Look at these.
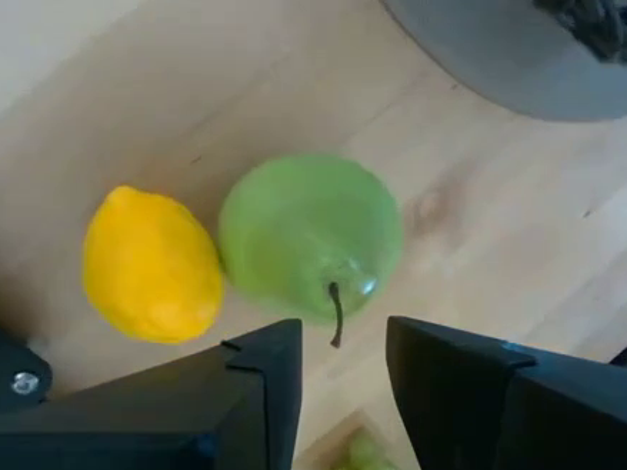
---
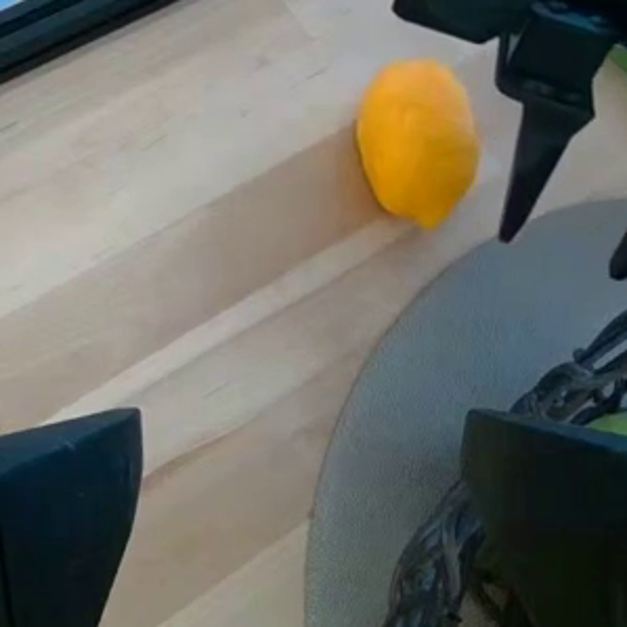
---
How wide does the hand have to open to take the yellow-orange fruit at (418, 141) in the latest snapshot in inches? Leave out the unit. 2.1
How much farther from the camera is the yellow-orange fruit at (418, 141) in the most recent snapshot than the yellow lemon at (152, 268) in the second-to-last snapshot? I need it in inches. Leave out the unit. 5.0
